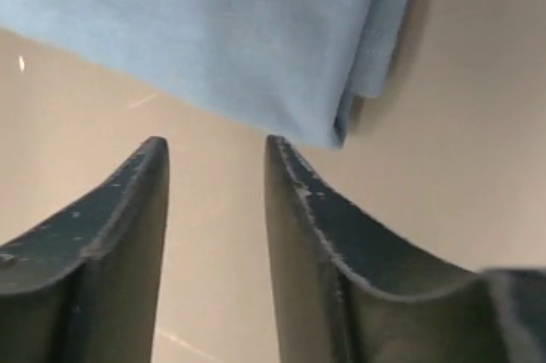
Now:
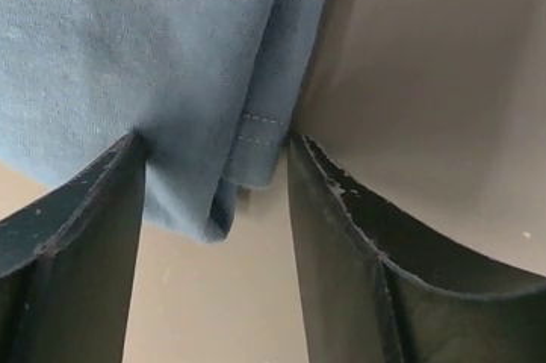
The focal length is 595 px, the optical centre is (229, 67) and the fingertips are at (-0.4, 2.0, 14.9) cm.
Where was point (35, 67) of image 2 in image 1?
out of view
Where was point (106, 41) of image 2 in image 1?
out of view
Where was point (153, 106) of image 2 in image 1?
[293, 28]
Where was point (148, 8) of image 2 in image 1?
out of view
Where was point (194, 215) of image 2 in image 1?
[321, 125]
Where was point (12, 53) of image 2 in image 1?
out of view
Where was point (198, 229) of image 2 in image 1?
[324, 137]
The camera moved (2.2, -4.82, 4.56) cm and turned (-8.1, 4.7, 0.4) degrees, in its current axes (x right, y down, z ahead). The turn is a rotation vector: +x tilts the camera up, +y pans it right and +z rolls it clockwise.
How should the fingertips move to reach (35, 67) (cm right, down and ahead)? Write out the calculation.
In image 1: out of view, so can't triangulate
Estimated depth: about 14.7 cm
Right of the camera = (x - centre x) * depth / focal length = (35 - 229) * 14.7 / 595 = -4.8 cm
Down from the camera = (y - centre y) * depth / focal length = (67 - 67) * 14.7 / 595 = 0.0 cm
From the fingertips = (right, down, depth) - fingertips = (-4.8, 0.0, 14.7) - (-0.4, 2.0, 14.9) = (-4.4, -2.0, -0.2) cm
Would closing now pinch that exact spot? maybe
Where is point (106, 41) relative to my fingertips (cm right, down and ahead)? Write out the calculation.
In image 1: out of view, so can't triangulate
Estimated depth: about 13.9 cm
Right of the camera = (x - centre x) * depth / focal length = (106 - 229) * 13.9 / 595 = -2.9 cm
Down from the camera = (y - centre y) * depth / focal length = (41 - 67) * 13.9 / 595 = -0.6 cm
From the fingertips = (right, down, depth) - fingertips = (-2.9, -0.6, 13.9) - (-0.4, 2.0, 14.9) = (-2.5, -2.6, -1.0) cm
Would closing now pinch that exact spot? no
